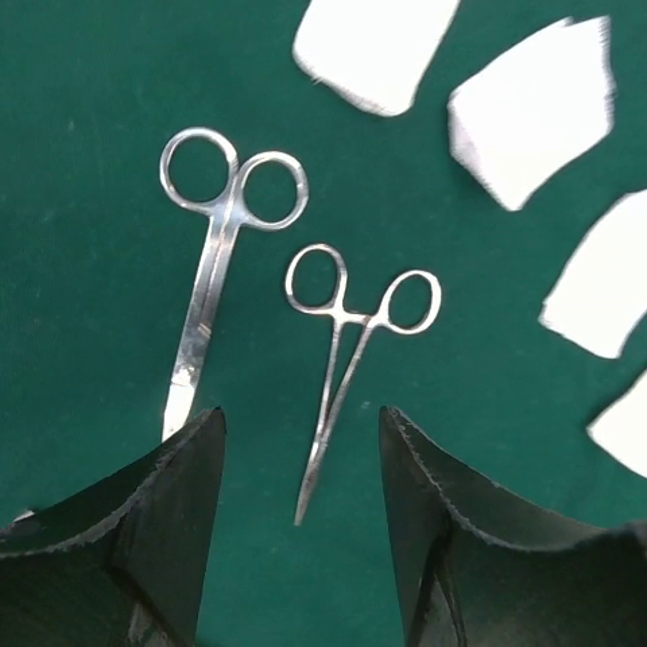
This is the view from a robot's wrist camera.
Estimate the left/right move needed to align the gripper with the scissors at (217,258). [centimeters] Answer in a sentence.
The side offset from the fingertips to the scissors at (217,258) works out to 3.4 centimeters to the left.

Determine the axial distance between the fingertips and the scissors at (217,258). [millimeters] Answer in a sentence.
Only counting the approach direction, the scissors at (217,258) is forward of the fingertip plane by 70 millimeters.

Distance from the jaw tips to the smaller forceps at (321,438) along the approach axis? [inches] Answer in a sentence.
In the gripper's forward direction, the gap from the tips to the smaller forceps at (321,438) measures 1.4 inches.

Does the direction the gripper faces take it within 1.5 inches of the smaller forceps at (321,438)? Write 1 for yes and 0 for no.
0

